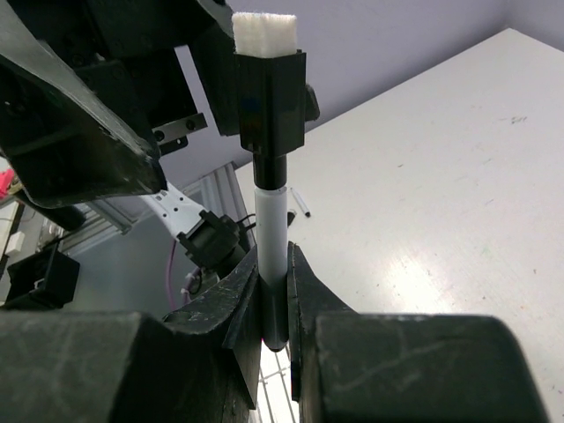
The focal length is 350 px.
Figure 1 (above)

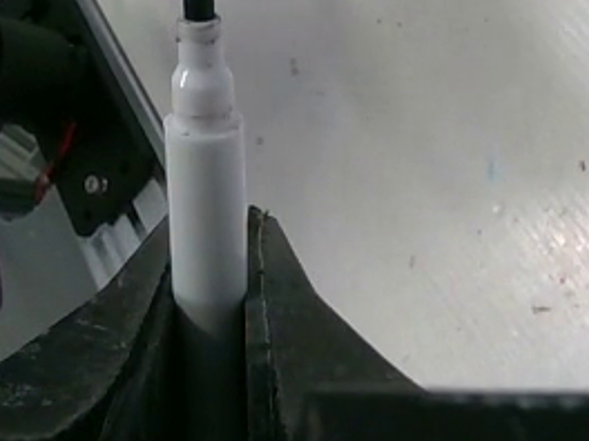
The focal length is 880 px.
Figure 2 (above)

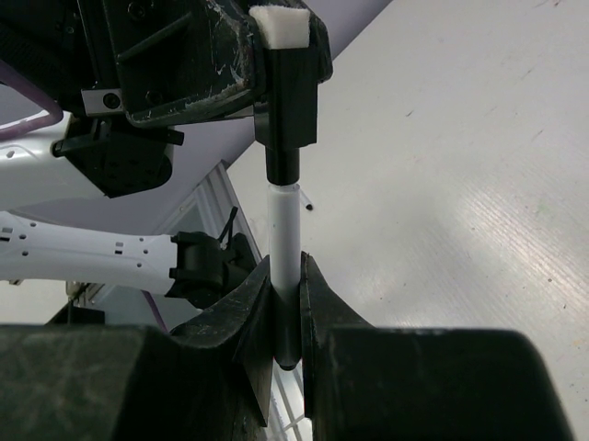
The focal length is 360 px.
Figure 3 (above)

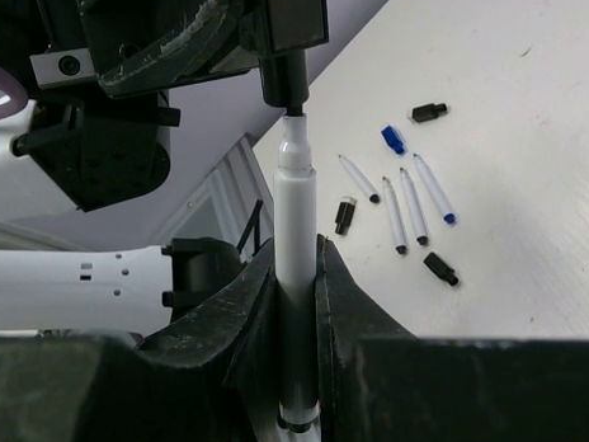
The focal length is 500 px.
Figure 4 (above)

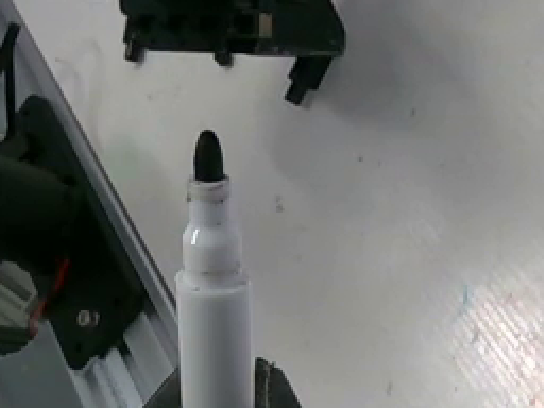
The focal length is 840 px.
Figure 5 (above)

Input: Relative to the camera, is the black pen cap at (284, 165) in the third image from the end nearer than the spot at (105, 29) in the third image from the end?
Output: yes
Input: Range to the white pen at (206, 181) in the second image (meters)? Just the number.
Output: 0.102
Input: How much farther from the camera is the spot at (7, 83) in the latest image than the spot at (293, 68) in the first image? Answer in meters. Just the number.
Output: 0.531
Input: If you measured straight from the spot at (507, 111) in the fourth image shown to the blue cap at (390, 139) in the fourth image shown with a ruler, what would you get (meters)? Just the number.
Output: 0.119
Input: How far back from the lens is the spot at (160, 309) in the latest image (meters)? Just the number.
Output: 0.467
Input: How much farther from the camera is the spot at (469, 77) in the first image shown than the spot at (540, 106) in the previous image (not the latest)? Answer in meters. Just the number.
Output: 0.305
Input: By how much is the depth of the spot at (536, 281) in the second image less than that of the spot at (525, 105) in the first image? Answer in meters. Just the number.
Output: 0.283
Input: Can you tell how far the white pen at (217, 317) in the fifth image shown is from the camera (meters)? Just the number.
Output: 0.100
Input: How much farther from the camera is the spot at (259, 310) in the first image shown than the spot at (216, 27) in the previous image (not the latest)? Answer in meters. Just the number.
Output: 0.022
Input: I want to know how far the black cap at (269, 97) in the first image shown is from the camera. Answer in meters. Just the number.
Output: 0.074
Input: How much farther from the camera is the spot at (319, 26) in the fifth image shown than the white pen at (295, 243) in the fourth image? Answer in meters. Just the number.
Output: 0.287
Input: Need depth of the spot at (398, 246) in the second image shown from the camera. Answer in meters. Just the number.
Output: 0.380
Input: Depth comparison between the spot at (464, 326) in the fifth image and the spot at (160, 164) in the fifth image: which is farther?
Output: spot at (160, 164) in the fifth image
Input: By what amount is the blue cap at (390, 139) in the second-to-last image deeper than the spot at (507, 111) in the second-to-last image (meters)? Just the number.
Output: 0.074
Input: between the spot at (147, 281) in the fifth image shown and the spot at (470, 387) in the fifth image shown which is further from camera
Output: spot at (147, 281) in the fifth image shown
